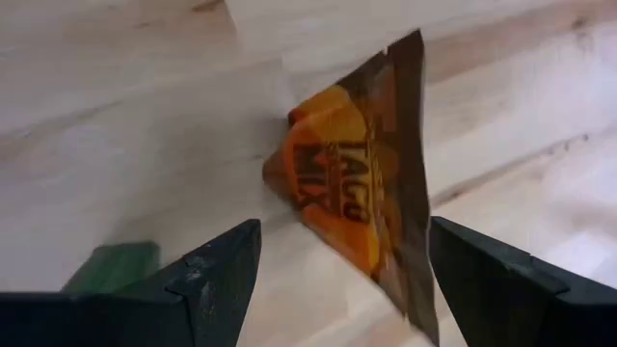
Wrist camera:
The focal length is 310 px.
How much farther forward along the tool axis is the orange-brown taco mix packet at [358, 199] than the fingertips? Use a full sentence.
Looking down the gripper's axis, the fingertips are behind the orange-brown taco mix packet at [358, 199] by 0.3 in.
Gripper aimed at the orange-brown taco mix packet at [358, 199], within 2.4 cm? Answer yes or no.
Yes
